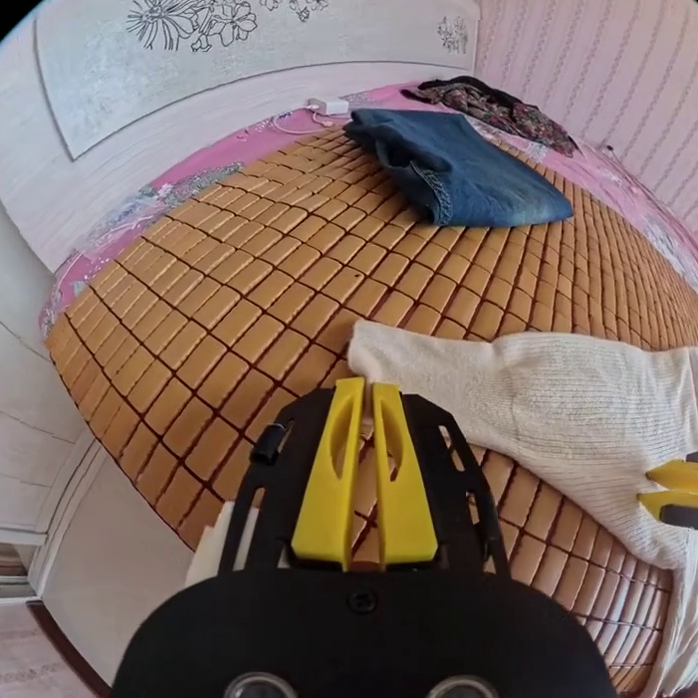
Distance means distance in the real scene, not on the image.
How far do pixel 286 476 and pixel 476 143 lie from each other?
541mm

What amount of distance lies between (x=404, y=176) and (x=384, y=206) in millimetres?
41

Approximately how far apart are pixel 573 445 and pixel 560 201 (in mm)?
363

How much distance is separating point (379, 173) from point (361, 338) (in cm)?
27.0

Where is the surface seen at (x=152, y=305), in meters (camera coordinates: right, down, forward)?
(-0.178, -0.043, 0.221)

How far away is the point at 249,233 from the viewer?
266mm

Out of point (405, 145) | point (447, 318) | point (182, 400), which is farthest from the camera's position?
point (405, 145)

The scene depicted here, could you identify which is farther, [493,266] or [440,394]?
[493,266]

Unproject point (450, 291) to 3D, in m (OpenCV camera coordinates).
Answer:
(0.090, -0.053, 0.240)

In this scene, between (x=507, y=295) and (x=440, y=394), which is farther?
(x=507, y=295)

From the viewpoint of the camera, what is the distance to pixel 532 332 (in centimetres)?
22.4

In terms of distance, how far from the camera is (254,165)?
1.159 feet

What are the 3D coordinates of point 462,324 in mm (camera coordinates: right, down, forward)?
(95, -22, 224)

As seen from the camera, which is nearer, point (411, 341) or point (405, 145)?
point (411, 341)

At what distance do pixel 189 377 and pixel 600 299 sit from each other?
17.85 inches

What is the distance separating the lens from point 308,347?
0.678 feet

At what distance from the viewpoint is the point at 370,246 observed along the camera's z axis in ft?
0.867

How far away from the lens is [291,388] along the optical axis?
0.188 meters

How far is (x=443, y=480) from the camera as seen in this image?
7.1 centimetres

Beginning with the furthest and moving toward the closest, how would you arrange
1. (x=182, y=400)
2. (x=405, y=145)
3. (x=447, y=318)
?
(x=405, y=145) > (x=447, y=318) > (x=182, y=400)

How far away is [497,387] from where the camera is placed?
187mm

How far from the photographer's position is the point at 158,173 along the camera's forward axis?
0.358m

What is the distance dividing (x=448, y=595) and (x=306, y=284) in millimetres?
229
